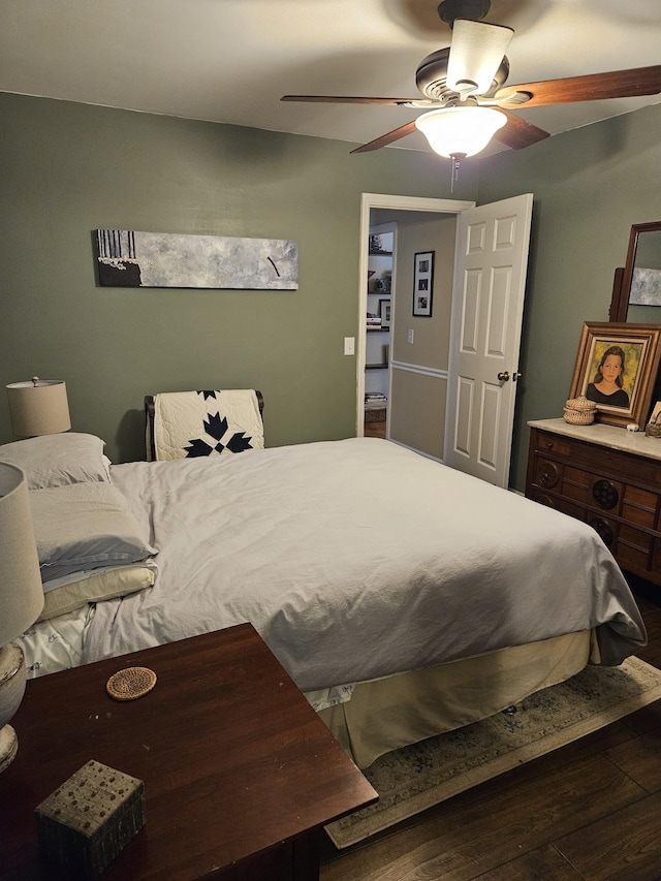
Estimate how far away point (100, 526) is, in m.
1.558
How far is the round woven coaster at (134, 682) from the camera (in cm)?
109.4
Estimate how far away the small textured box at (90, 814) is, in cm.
75.1
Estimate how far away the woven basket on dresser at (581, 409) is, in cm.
316.0
